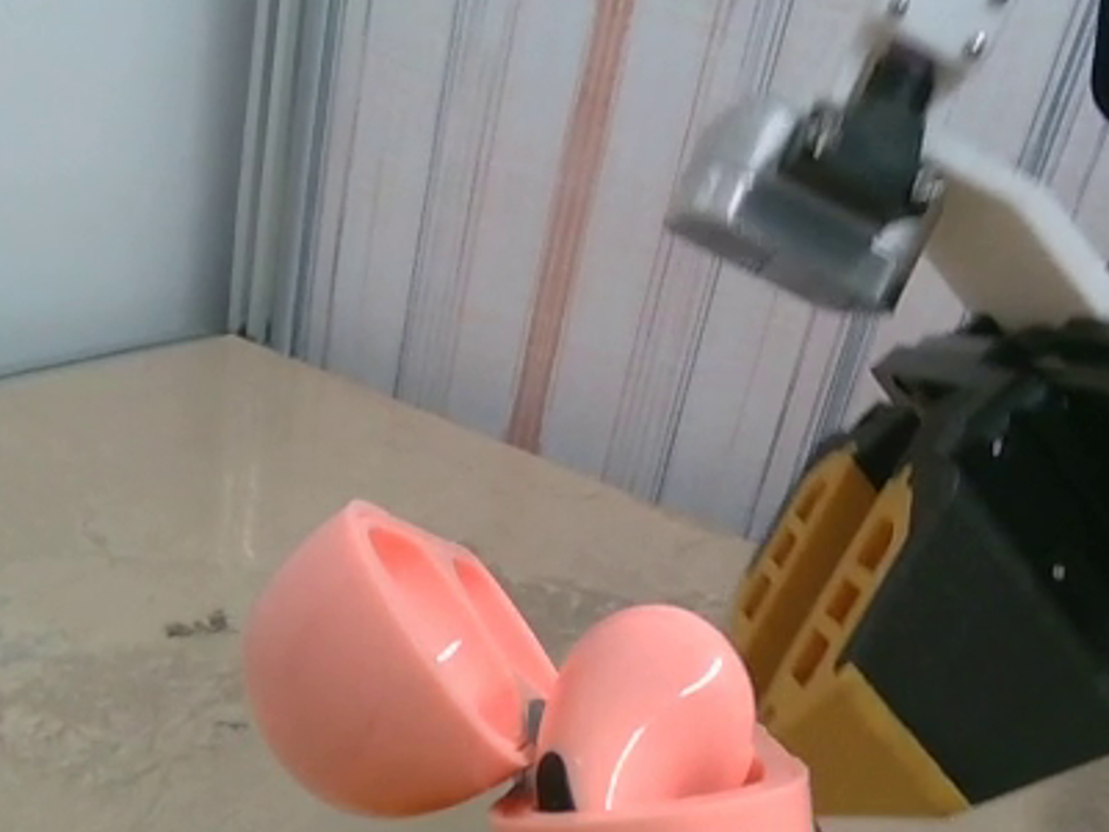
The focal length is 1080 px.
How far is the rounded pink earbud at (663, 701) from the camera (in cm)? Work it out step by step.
Real span ≈ 1.4 cm
Edge pixels: (547, 723), (751, 685)
Span in the image = √((751 - 547)² + (723 - 685)²) = 208 px
Depth = focal length × real span / span in the image = 1080 × 1.4 / 208 = 7.3 cm
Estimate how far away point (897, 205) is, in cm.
17.8
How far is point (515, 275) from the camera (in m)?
0.813
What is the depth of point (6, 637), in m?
0.453
